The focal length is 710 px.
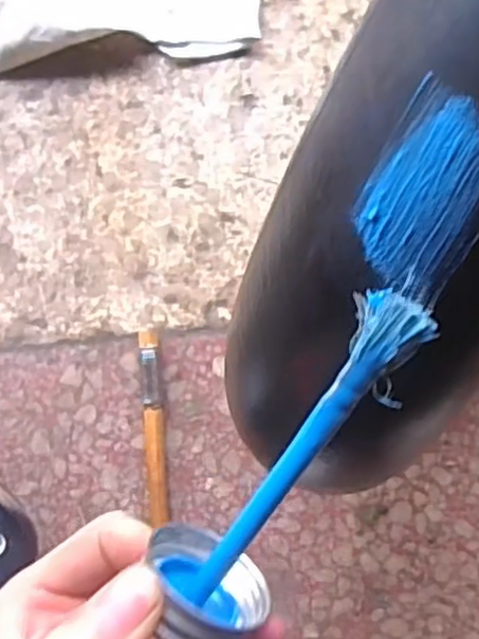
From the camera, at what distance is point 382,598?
0.555 m

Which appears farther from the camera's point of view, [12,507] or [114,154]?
[114,154]

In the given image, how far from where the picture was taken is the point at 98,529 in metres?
0.234

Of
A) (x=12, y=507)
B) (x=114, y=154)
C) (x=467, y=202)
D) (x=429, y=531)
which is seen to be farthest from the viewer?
(x=114, y=154)

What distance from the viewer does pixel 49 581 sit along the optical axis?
0.747ft

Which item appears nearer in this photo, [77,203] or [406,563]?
[406,563]

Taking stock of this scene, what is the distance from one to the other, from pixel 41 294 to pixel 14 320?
31mm

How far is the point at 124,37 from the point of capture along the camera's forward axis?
0.616 meters

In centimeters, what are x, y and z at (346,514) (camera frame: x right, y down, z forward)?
(8.8, 16.0, 56.7)

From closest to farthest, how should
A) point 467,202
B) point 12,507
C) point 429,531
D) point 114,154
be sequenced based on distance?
point 467,202, point 12,507, point 429,531, point 114,154

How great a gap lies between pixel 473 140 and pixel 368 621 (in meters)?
0.495

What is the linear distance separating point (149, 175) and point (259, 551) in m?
0.323

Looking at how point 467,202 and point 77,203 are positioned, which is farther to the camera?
point 77,203

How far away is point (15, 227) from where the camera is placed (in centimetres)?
62.0

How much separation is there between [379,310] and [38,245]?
1.607ft

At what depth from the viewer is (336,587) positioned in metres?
0.561

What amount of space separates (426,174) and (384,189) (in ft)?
0.037

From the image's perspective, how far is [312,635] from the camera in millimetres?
562

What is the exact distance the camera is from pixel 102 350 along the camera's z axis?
602 mm

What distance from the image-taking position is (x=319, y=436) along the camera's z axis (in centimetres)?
17.7

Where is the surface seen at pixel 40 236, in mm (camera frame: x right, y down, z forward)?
(-161, -67, 616)

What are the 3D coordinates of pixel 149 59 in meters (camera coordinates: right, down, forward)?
(-0.071, -0.212, 0.613)

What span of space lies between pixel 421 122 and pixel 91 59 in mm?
515
